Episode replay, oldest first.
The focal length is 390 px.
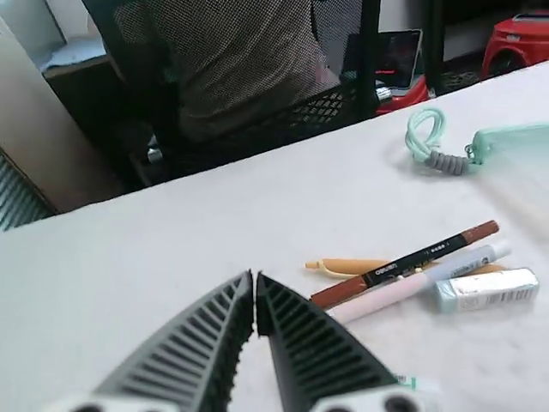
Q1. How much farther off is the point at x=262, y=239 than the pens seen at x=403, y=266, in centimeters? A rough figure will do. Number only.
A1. 6

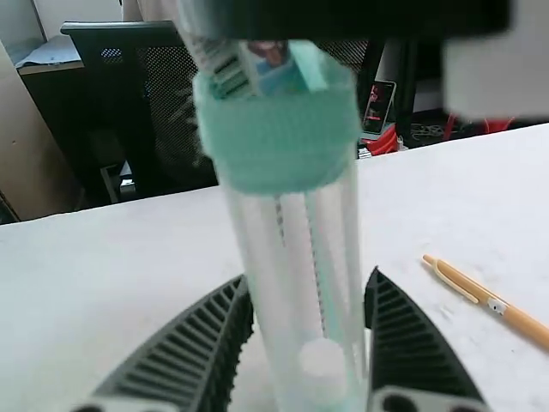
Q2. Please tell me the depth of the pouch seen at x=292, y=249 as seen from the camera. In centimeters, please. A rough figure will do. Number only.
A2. 10

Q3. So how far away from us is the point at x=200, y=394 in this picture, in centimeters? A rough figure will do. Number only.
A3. 8

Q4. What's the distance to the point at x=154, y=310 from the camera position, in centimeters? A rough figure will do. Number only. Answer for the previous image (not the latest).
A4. 27

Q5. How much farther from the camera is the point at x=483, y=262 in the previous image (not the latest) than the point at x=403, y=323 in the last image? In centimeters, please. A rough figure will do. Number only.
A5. 14

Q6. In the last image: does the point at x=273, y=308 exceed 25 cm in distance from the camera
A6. No

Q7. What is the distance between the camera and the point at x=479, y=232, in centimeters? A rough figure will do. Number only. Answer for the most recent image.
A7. 34

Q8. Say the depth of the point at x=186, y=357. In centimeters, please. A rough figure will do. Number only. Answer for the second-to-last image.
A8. 10

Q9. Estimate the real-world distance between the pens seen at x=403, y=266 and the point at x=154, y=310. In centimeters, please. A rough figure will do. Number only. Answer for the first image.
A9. 17

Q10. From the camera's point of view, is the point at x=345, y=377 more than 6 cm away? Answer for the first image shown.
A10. Yes

